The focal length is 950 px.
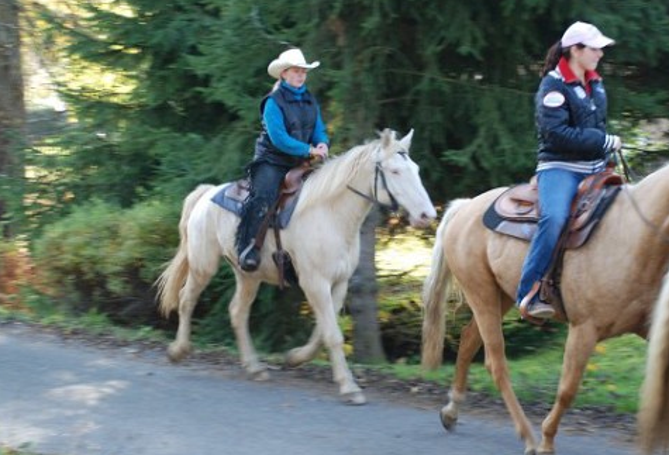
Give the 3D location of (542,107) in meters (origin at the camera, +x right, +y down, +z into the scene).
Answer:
(1.49, -0.86, 6.74)

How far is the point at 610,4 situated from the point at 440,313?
4021 mm

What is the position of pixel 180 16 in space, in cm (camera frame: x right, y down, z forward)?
(-192, -264, 1179)

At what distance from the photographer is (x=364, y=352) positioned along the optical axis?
35.2ft

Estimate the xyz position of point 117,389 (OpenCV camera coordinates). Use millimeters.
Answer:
(-1868, 1395, 8227)

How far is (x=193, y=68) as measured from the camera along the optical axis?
11094 millimetres

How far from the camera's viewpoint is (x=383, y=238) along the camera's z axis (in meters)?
11.9

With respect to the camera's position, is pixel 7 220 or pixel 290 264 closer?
pixel 290 264

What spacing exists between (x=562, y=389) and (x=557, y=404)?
0.37 feet

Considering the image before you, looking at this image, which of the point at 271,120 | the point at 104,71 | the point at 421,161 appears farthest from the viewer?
the point at 104,71

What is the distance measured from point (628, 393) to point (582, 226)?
2305 mm

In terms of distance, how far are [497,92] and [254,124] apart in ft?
9.21

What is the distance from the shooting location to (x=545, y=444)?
640 centimetres

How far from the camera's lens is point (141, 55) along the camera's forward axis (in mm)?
12391

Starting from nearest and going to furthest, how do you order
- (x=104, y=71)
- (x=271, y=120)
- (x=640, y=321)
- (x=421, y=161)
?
(x=640, y=321), (x=271, y=120), (x=421, y=161), (x=104, y=71)

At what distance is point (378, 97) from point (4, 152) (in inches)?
256

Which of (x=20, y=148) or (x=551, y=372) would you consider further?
(x=20, y=148)

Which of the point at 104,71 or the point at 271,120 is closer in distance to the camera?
the point at 271,120

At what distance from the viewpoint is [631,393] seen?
8.16 m

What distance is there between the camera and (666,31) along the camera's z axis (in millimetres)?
9853

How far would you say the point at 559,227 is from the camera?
657cm

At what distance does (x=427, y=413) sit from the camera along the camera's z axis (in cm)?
789

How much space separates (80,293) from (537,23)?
6.65 m
